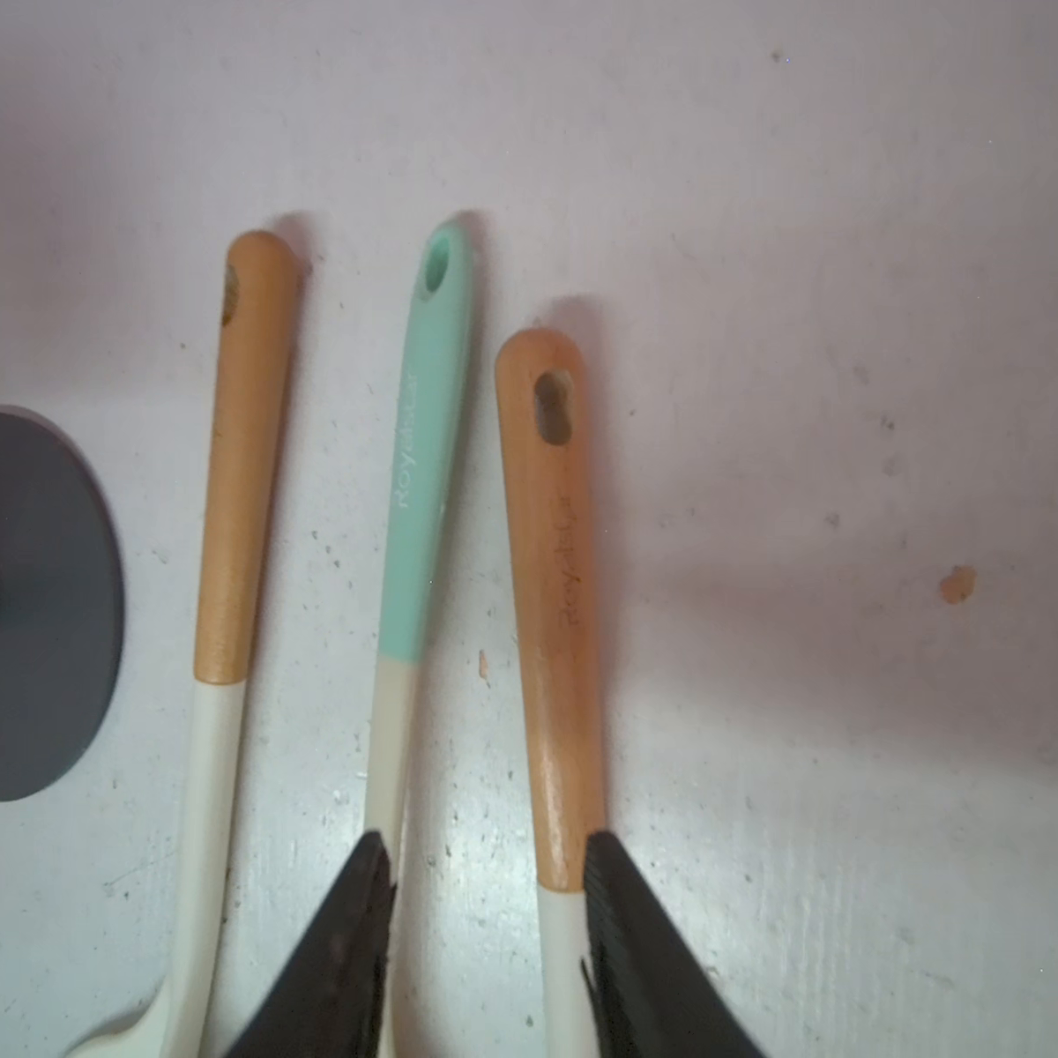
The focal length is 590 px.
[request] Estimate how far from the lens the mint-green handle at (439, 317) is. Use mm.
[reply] About 156 mm.
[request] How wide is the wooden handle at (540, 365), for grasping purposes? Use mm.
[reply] About 19 mm.
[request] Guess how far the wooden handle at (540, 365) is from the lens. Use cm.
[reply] About 14.4 cm.
